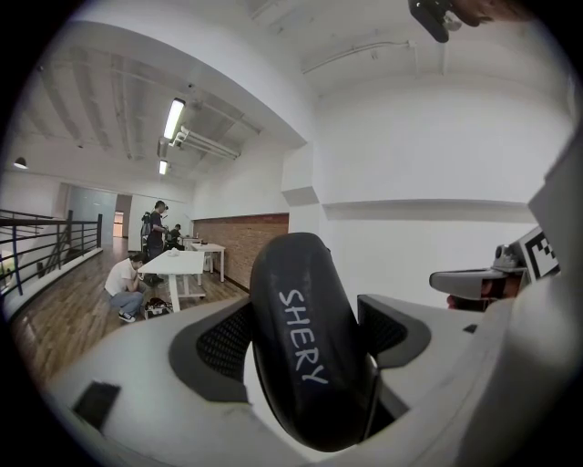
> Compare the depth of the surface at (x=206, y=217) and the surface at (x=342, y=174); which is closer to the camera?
The surface at (x=342, y=174)
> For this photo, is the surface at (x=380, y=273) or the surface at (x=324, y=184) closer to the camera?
The surface at (x=380, y=273)
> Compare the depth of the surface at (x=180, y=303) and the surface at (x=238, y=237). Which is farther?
The surface at (x=238, y=237)
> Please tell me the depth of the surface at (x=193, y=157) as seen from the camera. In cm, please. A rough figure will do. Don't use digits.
Two hundred ninety-eight centimetres
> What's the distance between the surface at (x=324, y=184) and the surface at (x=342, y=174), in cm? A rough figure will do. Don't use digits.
Twenty centimetres
